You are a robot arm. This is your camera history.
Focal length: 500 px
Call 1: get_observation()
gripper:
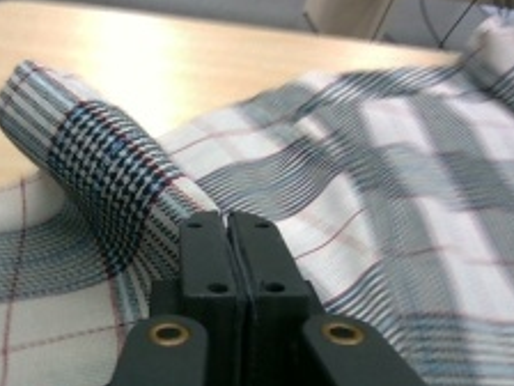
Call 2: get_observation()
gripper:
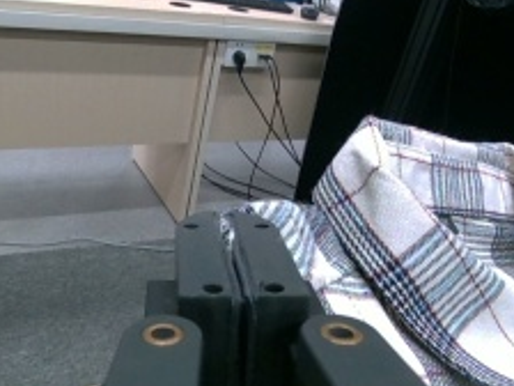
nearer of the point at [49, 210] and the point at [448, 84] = the point at [448, 84]
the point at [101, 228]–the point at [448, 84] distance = 1.159 metres
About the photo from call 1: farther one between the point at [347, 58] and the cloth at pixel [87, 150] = the point at [347, 58]
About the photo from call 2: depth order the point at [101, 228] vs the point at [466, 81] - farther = the point at [101, 228]
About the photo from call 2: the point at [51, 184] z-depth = 1.877 metres
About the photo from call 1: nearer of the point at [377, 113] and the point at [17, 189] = the point at [17, 189]
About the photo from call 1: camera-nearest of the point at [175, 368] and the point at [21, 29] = the point at [175, 368]
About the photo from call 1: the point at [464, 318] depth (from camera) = 0.189 metres
